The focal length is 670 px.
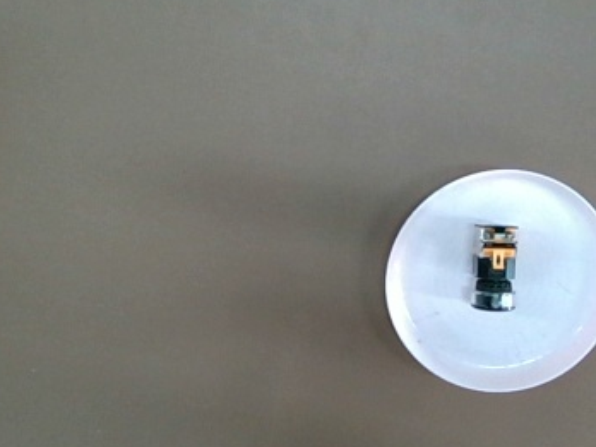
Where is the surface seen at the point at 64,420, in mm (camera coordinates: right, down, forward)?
(-208, 177, 607)

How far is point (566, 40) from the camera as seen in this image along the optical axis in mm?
492

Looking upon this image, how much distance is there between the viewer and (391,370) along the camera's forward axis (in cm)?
56.2

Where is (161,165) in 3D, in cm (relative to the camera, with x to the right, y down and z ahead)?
(-10.9, -4.7, 55.0)

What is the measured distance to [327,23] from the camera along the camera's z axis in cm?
51.2

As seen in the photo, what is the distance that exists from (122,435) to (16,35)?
0.35m

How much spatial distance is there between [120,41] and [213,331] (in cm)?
24.7

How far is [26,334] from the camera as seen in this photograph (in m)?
0.59

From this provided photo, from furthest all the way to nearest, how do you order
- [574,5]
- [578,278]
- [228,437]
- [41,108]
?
1. [228,437]
2. [41,108]
3. [578,278]
4. [574,5]

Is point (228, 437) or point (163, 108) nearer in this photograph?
point (163, 108)

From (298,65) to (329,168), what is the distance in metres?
0.08

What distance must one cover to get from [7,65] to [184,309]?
0.24 m

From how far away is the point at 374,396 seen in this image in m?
0.57

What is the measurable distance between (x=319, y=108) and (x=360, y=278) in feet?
0.47

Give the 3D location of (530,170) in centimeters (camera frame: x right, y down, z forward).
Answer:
(18.5, -4.2, 51.5)

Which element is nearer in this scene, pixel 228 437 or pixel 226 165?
pixel 226 165

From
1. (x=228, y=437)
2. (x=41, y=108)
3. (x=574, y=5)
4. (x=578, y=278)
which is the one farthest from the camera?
(x=228, y=437)

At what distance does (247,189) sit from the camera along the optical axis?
0.55 metres

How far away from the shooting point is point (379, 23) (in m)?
0.51

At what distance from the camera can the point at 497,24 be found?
497mm

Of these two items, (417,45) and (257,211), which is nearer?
(417,45)

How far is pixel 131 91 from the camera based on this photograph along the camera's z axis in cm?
54.1

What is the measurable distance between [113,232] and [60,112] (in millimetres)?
105
